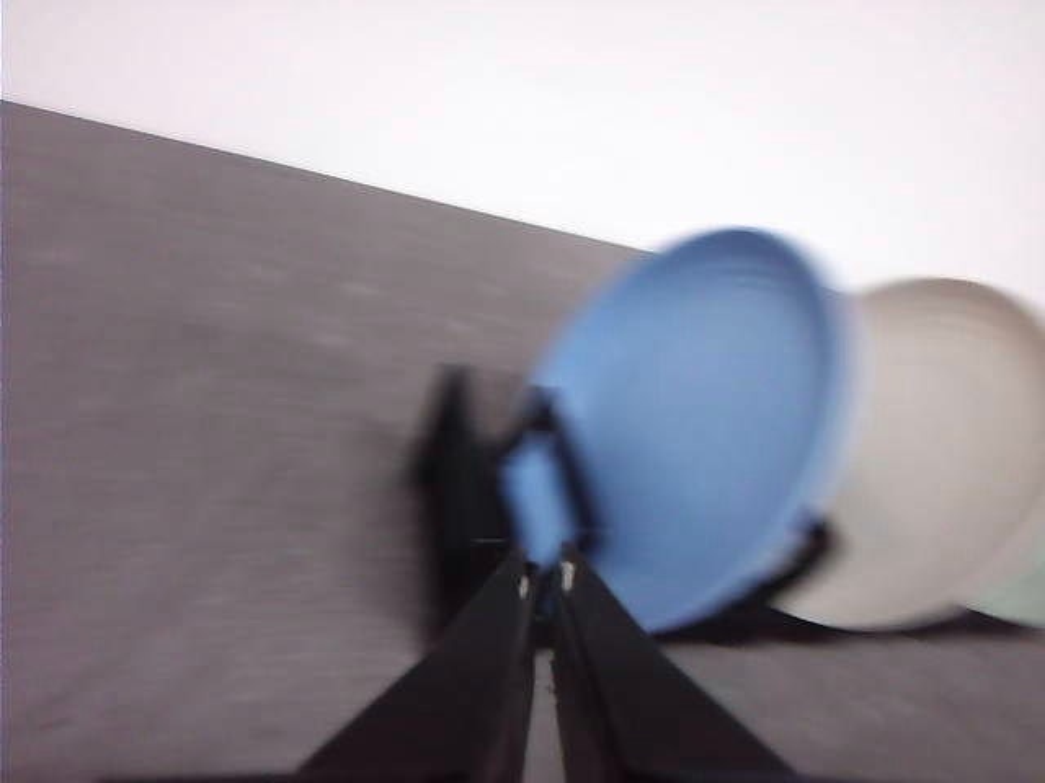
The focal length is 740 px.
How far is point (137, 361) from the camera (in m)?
0.418
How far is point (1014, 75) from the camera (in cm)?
76.2
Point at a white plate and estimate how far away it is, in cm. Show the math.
Location: (947, 459)
Opposite edges: (895, 623), (981, 286)
Size in pixels = sqrt((981 - 895)^2 + (623 - 286)^2) = 348 px
Real size ≈ 18.5 cm
Distance = focal length * real size / size in pixels = 740 * 18.5 / 348 = 39.3 cm
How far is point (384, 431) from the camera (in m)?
0.438
